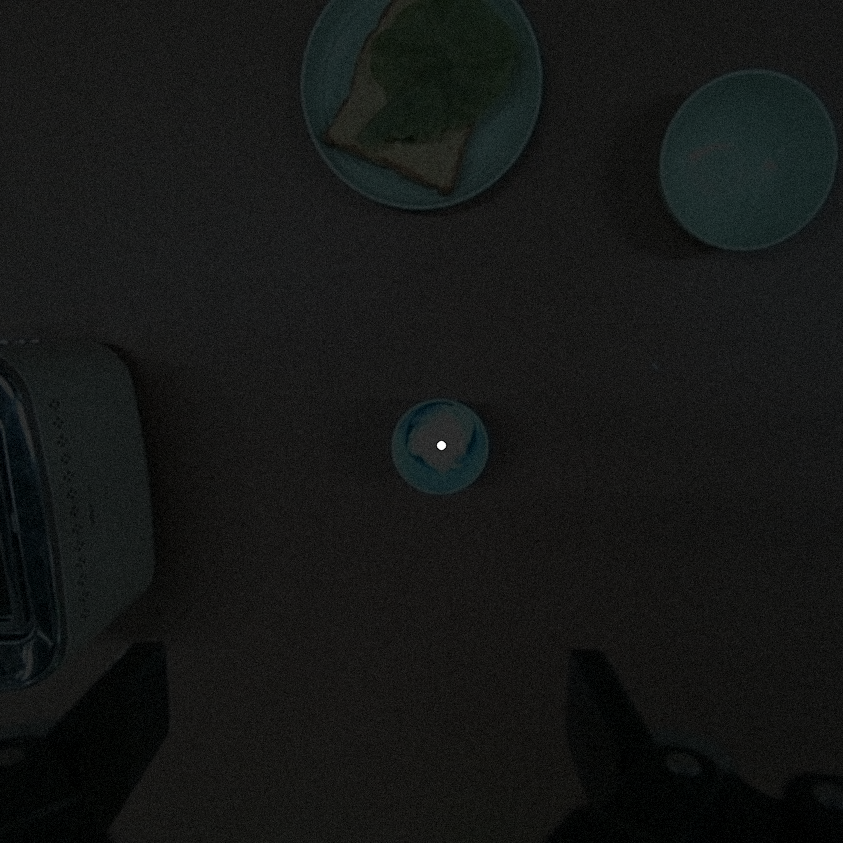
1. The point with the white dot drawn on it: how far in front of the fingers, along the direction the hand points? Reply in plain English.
Looks like 0.41 m.
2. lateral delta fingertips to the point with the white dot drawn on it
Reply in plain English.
About 0.04 m right.
